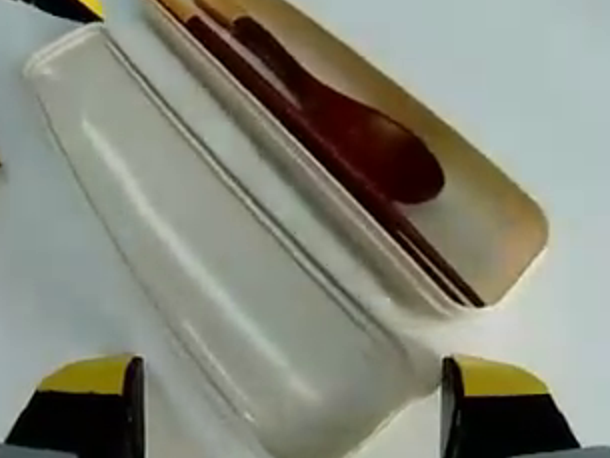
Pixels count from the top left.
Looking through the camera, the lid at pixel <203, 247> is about 5.8 inches away.
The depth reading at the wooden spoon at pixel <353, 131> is 6.2 inches.
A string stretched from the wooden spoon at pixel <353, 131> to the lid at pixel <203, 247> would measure 2.8 inches.
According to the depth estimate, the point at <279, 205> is 6.2 inches from the camera.
